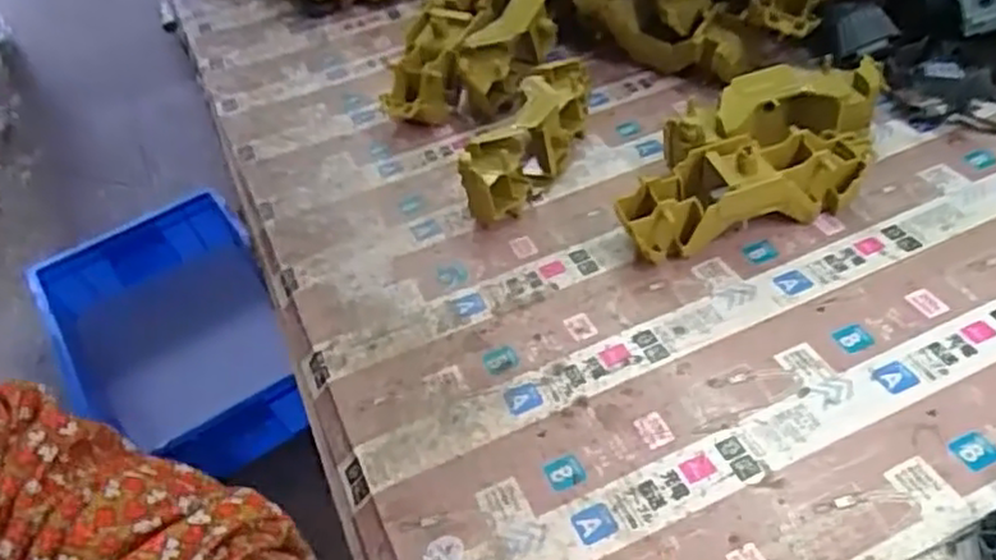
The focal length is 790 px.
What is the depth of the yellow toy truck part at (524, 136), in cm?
60.8
